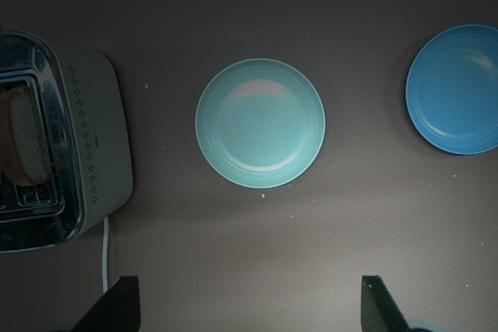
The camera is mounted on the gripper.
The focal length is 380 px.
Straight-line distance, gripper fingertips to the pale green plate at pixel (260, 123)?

43.4 cm

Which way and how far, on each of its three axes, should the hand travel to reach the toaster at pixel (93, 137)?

21.7 cm left, 4.0 cm up, 30.8 cm forward

